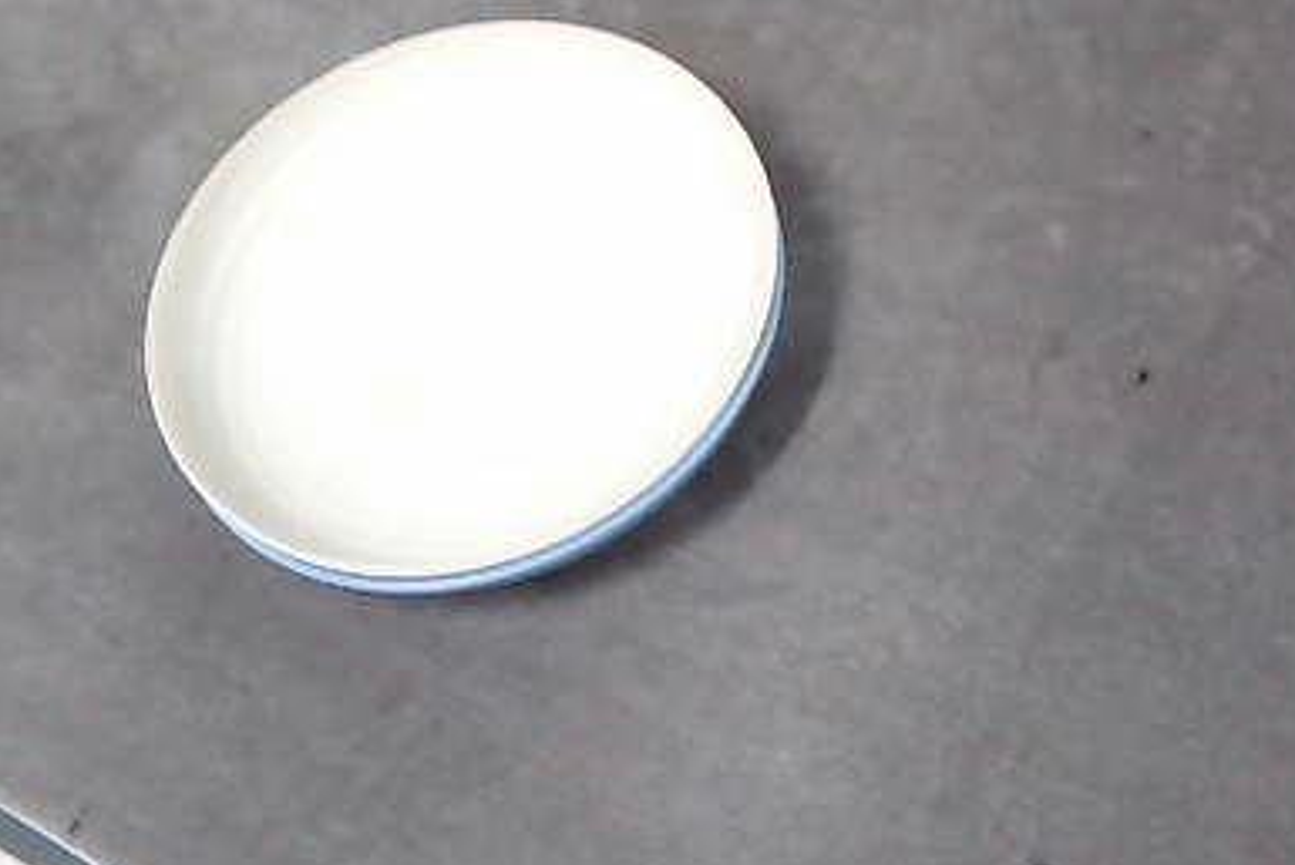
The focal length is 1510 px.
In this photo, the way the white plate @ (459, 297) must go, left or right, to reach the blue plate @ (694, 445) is right.
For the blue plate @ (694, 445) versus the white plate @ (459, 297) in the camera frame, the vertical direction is down.
